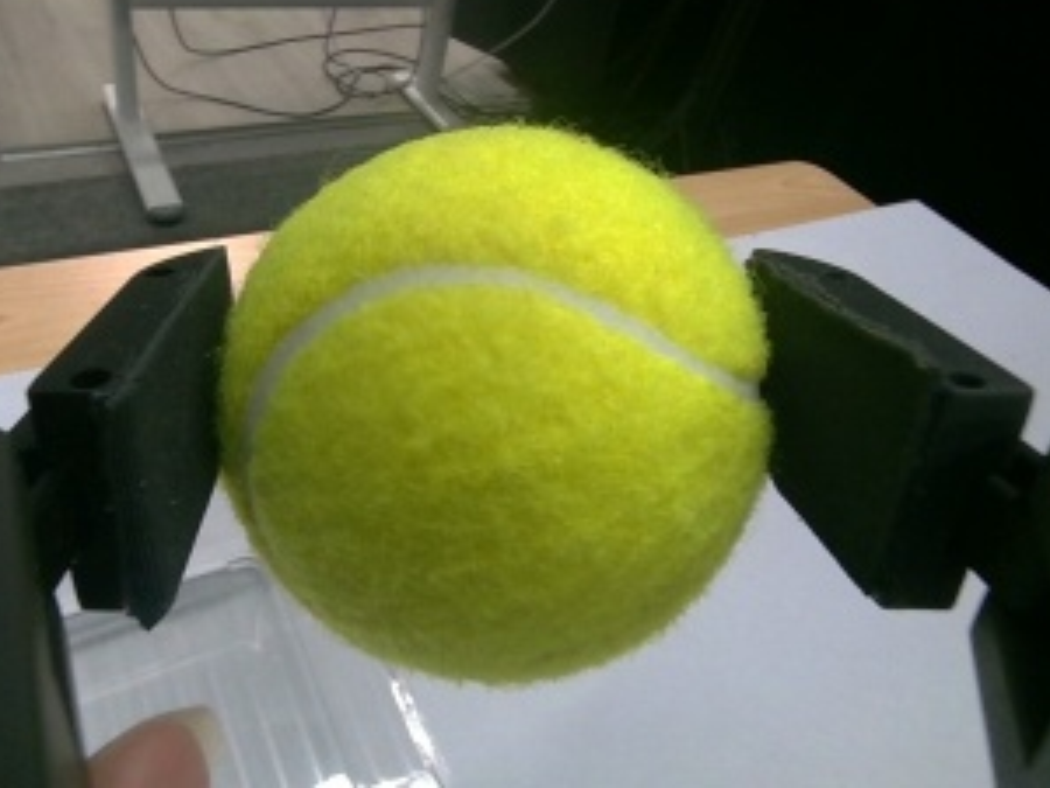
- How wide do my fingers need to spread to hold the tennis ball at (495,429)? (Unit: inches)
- 2.6 in.
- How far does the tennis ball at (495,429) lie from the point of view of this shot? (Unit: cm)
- 8.0 cm.
